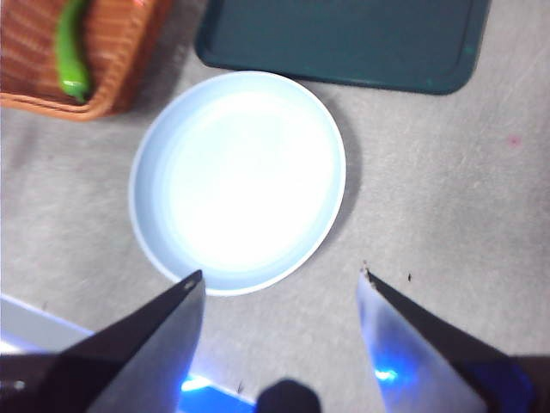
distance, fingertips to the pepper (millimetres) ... 387
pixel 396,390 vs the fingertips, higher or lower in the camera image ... lower
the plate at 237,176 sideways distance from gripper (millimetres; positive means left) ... +42
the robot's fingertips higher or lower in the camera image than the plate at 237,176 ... lower
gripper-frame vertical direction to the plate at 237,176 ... down
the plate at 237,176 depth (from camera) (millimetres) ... 360
